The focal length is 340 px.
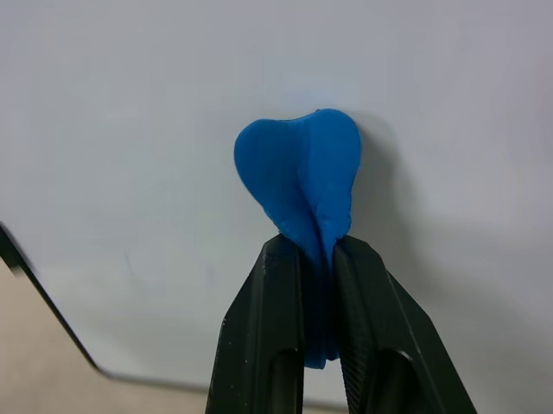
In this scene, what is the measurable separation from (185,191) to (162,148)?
0.017 metres

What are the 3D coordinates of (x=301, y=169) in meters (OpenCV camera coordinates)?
(0.008, -0.010, 0.092)

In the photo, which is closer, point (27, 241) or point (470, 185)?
point (470, 185)

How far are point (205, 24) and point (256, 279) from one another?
0.229 feet

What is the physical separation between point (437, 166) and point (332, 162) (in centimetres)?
3.3

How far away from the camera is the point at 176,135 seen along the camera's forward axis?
0.112 meters

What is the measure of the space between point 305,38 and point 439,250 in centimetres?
7.9

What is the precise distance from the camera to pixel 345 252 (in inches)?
3.14

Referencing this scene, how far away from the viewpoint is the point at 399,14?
3.15 inches

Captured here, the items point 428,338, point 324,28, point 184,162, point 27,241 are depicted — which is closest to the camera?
point 428,338

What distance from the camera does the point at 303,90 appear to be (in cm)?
9.7

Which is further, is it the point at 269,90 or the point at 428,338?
the point at 269,90

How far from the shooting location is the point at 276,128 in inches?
3.59

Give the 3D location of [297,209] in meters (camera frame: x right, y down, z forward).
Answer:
(0.007, 0.001, 0.089)

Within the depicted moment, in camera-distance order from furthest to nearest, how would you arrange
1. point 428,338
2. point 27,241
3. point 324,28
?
point 27,241, point 324,28, point 428,338

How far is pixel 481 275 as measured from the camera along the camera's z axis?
11.4 centimetres

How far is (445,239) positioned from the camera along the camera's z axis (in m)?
0.110

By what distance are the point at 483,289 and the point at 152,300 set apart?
0.142 m

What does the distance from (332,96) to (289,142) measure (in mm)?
19

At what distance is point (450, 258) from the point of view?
0.372 ft

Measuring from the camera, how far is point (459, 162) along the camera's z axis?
96mm

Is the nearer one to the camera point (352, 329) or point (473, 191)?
point (352, 329)

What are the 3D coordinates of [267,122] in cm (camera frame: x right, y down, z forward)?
(-0.1, -2.3, 9.1)
